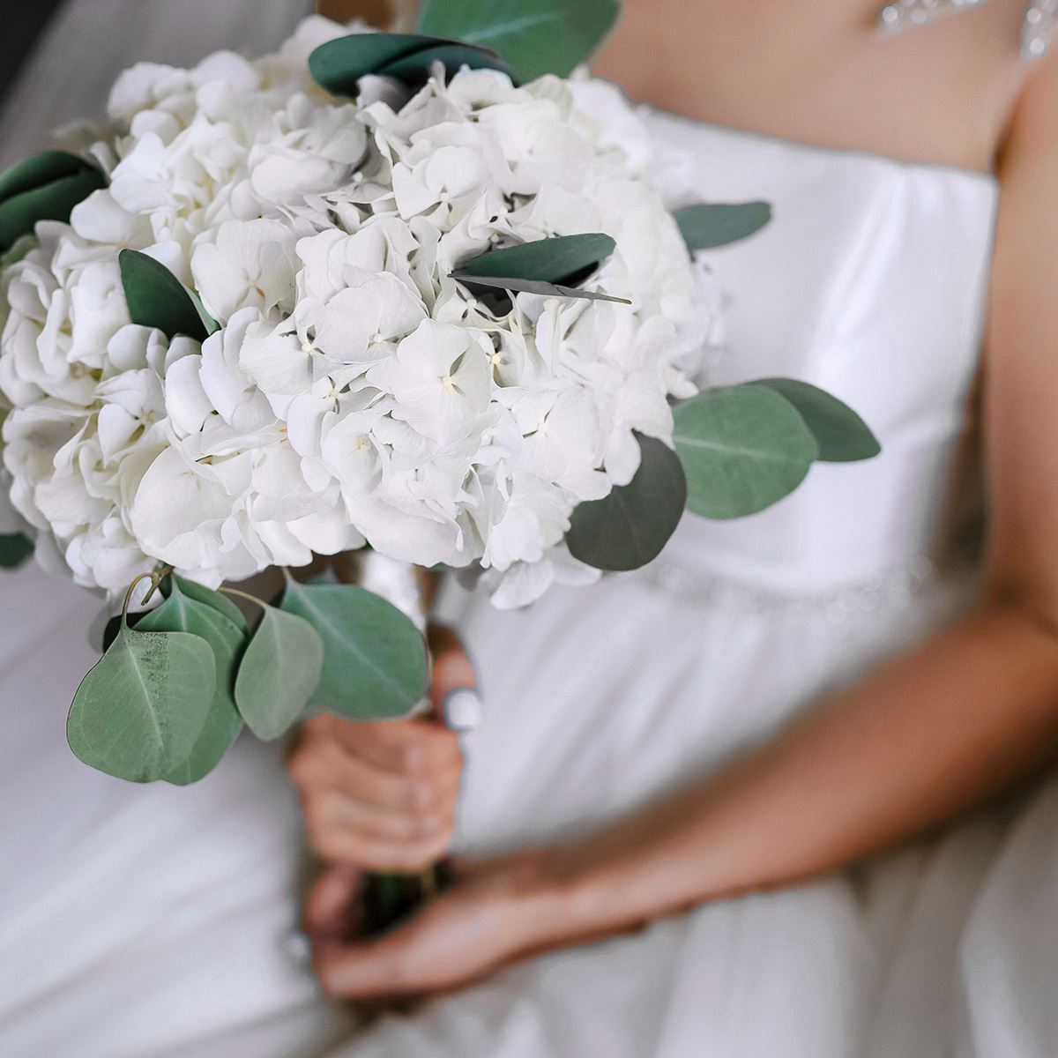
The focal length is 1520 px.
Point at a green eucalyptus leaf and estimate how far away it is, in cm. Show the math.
Pixel: (227, 665)
Edge pixels: (190, 582), (213, 766)
Size in pixels = sqrt((213 - 190)**2 + (766 - 582)**2) = 185 px
Actual size ~ 7.2 cm
Depth = focal length * actual size / size in pixels = 1520 * 7.2 / 185 = 59.2 cm
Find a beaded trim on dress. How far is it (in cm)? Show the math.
Pixel: (793, 599)
Edge pixels: (619, 575), (972, 575)
Size in pixels = 972 - 619 = 353 px
Actual size ~ 20.8 cm
Depth = focal length * actual size / size in pixels = 1520 * 20.8 / 353 = 89.6 cm
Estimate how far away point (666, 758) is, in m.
0.856
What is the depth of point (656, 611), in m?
0.903
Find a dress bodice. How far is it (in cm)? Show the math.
Pixel: (845, 334)
Edge pixels: (831, 152), (861, 580)
Size in pixels = sqrt((861 - 831)**2 + (580 - 152)**2) = 429 px
Actual size ~ 23.1 cm
Depth = focal length * actual size / size in pixels = 1520 * 23.1 / 429 = 81.8 cm
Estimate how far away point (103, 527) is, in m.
0.566
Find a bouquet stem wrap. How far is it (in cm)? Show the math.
Pixel: (413, 607)
Edge pixels: (385, 555), (401, 917)
Size in pixels = sqrt((401 - 385)**2 + (917 - 555)**2) = 362 px
Actual size ~ 17.0 cm
Depth = focal length * actual size / size in pixels = 1520 * 17.0 / 362 = 71.4 cm
